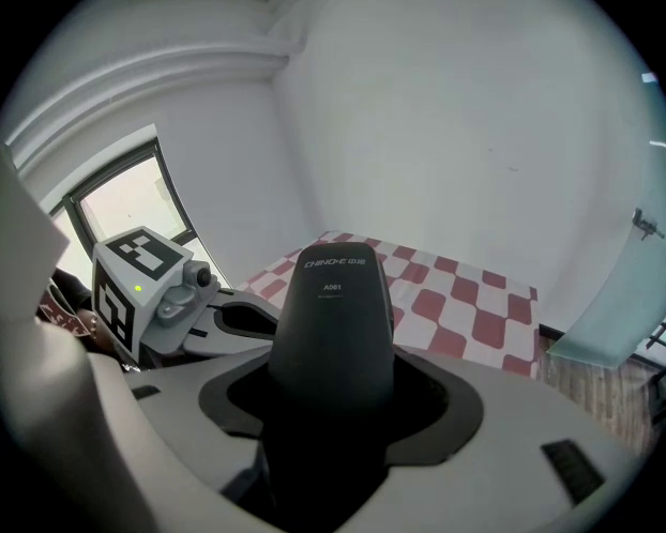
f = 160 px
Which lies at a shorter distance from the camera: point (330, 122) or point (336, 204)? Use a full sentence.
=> Measured from the camera, the closer of point (330, 122) and point (336, 204) is point (330, 122).
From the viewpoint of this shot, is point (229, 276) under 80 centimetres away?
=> no
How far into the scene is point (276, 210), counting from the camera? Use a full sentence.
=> Point (276, 210) appears at a camera distance of 144.5 centimetres.
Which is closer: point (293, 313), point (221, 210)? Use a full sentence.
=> Comparing how far point (293, 313) and point (221, 210) are from the camera, the nearer is point (293, 313).
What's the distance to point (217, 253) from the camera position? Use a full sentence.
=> As far as I can tell, point (217, 253) is 116.8 centimetres from the camera.
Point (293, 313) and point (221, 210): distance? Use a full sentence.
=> In the real scene, point (293, 313) and point (221, 210) are separated by 141.0 centimetres, point to point.
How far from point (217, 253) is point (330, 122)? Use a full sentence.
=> In the real scene, point (330, 122) and point (217, 253) are separated by 132.2 centimetres, point to point.
